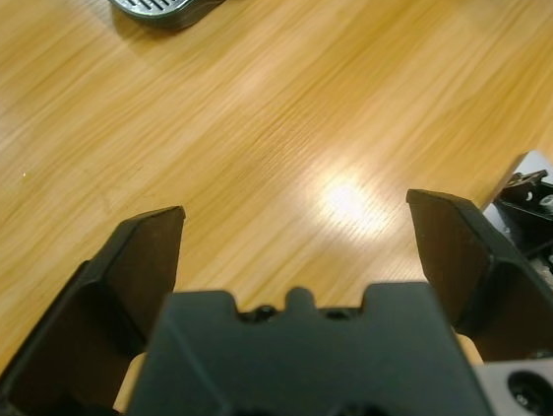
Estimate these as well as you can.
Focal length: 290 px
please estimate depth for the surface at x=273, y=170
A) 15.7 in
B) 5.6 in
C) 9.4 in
C
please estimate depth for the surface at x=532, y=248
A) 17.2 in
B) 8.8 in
B
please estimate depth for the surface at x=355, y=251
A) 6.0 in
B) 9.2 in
B
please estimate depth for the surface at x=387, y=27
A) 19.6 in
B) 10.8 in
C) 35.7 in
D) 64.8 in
B
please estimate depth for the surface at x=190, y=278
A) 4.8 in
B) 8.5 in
B
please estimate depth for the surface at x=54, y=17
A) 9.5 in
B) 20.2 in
A
